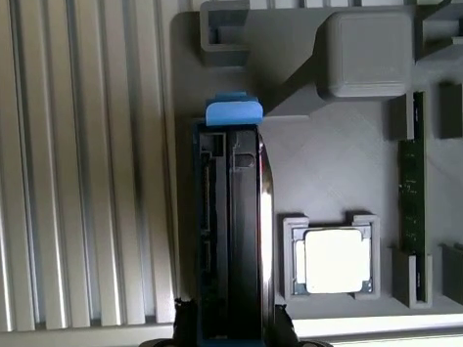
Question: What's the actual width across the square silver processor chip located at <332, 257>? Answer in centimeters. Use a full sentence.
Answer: The span of the square silver processor chip located at <332, 257> from edge to edge is 5.0 cm.

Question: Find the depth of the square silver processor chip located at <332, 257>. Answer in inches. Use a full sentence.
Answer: The square silver processor chip located at <332, 257> is at a depth of 10.0 in.

